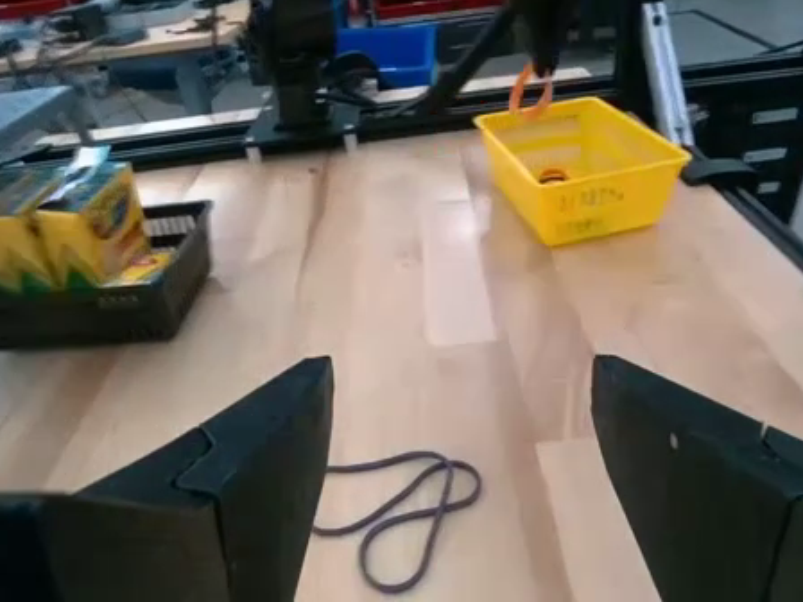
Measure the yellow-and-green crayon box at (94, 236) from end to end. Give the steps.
Physical size ~ 8.1 cm
Edge pixels: (75, 161), (106, 283)
Size in pixels = sqrt((106 - 75)**2 + (283 - 161)**2) = 126 px
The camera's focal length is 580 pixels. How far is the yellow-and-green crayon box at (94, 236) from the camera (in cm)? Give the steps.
Distance = focal length * physical size / size in pixels = 580 * 8.1 / 126 = 37.3 cm
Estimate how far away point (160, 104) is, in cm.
248.5
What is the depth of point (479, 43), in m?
0.60
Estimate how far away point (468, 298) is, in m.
0.39
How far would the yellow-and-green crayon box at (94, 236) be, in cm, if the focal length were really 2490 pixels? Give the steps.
Distance = focal length * physical size / size in pixels = 2490 * 8.1 / 126 = 160.1 cm
